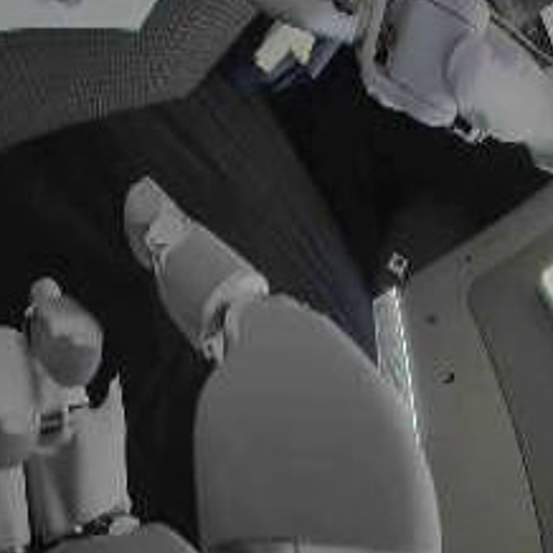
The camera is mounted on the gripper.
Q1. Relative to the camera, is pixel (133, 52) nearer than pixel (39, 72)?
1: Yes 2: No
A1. 2: No

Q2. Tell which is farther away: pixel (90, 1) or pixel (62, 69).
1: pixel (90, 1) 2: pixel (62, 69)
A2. 2: pixel (62, 69)

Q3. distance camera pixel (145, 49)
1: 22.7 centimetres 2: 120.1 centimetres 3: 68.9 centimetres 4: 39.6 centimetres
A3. 4: 39.6 centimetres

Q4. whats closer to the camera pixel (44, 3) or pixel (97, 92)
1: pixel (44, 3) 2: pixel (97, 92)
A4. 1: pixel (44, 3)

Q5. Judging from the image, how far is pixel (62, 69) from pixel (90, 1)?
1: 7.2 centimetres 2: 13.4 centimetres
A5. 1: 7.2 centimetres

